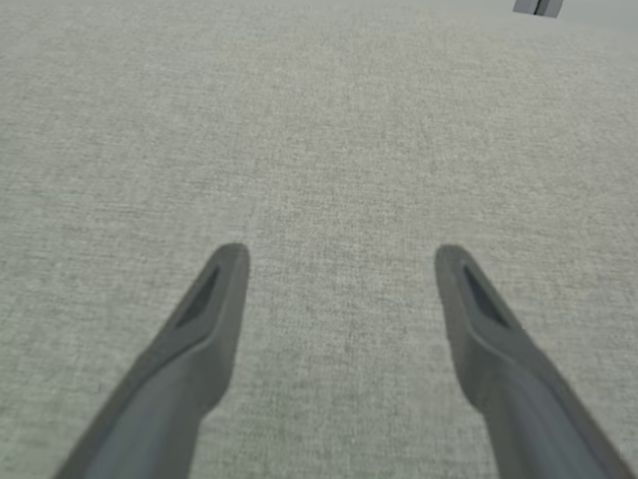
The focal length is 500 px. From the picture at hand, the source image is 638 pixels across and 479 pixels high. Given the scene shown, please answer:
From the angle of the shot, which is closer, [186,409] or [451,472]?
[186,409]

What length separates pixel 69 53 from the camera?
9.64 inches

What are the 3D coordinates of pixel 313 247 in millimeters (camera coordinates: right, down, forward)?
(-1, 2, 166)

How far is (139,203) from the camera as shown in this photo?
0.576 feet

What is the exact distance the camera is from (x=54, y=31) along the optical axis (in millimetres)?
260

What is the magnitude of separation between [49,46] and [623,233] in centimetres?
27.3

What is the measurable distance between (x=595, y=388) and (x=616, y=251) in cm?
5.9

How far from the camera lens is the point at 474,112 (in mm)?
228

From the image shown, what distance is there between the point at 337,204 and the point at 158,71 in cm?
11.9

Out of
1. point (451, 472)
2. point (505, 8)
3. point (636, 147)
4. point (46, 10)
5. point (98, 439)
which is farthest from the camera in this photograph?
point (505, 8)

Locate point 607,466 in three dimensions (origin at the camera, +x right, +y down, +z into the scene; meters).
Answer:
(0.035, 0.028, 0.057)

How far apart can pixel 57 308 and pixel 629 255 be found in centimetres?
19.0

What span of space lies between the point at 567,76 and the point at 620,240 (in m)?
0.131

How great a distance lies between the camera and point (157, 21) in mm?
276

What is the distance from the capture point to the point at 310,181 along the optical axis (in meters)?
0.187

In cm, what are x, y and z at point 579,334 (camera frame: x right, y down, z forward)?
(8.2, 3.0, 15.0)

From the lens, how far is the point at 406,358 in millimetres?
143

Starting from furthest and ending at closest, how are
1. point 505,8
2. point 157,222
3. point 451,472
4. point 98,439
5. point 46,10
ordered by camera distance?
point 505,8 > point 46,10 > point 157,222 > point 451,472 > point 98,439

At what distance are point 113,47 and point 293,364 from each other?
19.6 cm

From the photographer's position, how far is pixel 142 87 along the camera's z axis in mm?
224

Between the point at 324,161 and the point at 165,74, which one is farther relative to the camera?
the point at 165,74

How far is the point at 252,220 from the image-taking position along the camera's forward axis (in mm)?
173

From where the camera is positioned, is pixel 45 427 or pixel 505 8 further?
pixel 505 8
